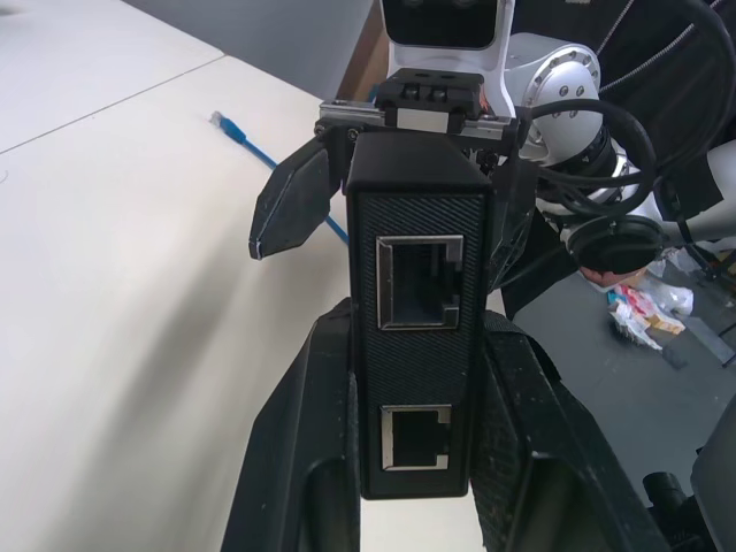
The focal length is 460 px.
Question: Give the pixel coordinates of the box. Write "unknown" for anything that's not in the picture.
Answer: (x=420, y=323)

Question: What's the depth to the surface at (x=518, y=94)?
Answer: 24.8 centimetres

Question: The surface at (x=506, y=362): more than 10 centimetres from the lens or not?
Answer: no

